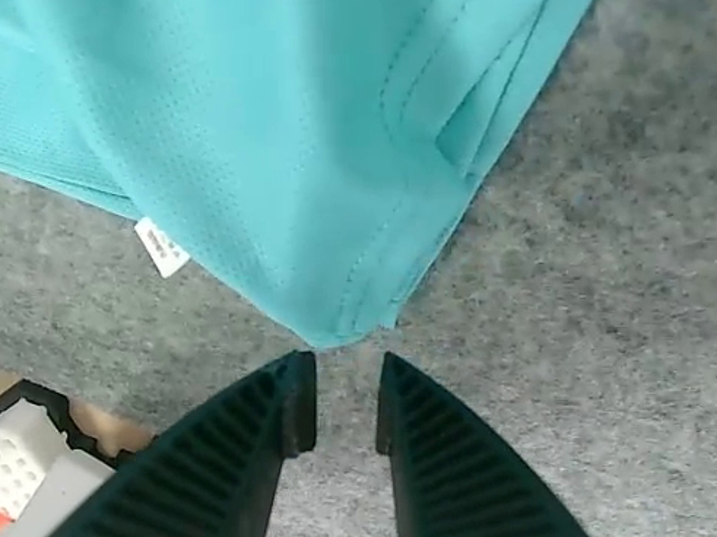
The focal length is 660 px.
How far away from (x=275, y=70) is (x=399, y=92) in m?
0.027

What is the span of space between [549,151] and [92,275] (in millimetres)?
137

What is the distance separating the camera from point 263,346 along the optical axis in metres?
0.204

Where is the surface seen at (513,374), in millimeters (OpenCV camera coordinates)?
(45, 31, 190)

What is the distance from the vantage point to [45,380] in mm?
236

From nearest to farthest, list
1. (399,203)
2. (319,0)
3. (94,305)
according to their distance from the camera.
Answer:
1. (319,0)
2. (399,203)
3. (94,305)

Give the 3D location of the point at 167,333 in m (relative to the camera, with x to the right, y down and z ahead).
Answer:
(-0.061, 0.021, 0.209)

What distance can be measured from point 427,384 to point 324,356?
8.4 cm

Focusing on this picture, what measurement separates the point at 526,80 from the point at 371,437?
130 millimetres

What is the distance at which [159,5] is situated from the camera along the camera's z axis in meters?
0.140

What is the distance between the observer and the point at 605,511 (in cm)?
21.9

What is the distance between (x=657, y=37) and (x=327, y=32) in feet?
0.213

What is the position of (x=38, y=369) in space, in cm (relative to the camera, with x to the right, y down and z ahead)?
(-11.3, 3.6, 23.4)

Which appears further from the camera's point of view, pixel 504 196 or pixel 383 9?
pixel 504 196

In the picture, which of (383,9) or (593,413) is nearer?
(383,9)

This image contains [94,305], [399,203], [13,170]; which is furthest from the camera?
[94,305]

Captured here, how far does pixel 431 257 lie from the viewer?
0.166m

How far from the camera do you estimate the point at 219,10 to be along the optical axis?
0.138 m

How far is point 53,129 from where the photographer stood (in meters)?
0.171

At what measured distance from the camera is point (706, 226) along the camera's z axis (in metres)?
0.151

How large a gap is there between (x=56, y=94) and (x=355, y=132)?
79 mm

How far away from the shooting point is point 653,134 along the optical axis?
0.141 meters
